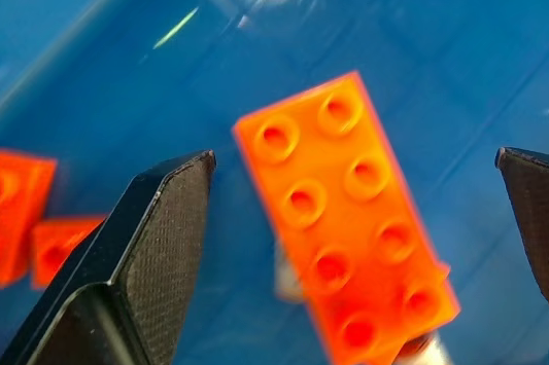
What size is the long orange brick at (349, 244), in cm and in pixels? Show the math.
True span ≈ 6.0 cm
Opposite edges: (283, 101), (399, 352)
Span in the image = √((399 - 283)² + (352 - 101)²) = 277 px
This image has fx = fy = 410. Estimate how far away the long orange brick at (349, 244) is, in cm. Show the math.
Depth = focal length × true span / span in the image = 410 × 6.0 / 277 = 8.9 cm
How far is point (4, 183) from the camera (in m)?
0.095
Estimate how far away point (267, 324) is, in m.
0.106
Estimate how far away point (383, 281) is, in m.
0.086
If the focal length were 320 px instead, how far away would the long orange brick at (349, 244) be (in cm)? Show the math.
Depth = focal length × true span / span in the image = 320 × 6.0 / 277 = 6.9 cm
